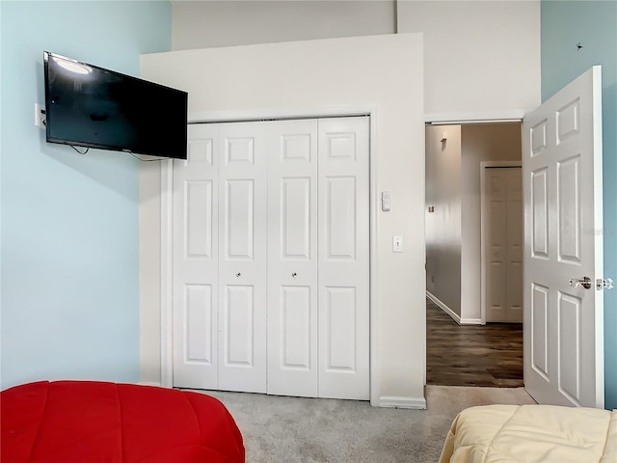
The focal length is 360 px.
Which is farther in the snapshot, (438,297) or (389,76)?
(438,297)

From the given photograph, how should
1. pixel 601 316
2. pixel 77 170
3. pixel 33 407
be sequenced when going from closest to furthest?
pixel 33 407 < pixel 601 316 < pixel 77 170

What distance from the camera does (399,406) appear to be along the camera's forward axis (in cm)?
245

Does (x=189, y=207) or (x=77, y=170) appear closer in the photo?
(x=77, y=170)

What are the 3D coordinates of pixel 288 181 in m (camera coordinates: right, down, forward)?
(-0.14, -0.36, 2.61)

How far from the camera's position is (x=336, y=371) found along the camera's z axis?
256 cm

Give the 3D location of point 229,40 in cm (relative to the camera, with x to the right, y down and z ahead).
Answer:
(-68, -166, 314)

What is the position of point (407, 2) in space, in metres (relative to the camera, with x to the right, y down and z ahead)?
(0.78, -1.81, 2.85)

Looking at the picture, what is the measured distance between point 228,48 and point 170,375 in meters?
2.50

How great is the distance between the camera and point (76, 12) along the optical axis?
218 cm

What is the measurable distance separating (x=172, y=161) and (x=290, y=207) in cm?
98

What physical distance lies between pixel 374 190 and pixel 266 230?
82cm

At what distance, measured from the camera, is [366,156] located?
8.29 ft

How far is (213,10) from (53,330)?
2.78m

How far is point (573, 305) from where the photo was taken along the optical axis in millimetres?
2006

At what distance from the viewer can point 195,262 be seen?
107 inches

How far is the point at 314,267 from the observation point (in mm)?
2582

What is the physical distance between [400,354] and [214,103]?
88.6 inches

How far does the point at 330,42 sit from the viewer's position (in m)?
2.56

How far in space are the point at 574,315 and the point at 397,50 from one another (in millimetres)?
1980

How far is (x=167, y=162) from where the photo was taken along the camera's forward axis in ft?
8.93

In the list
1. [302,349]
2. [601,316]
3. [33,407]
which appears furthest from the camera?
[302,349]

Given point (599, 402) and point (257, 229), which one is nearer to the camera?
point (599, 402)
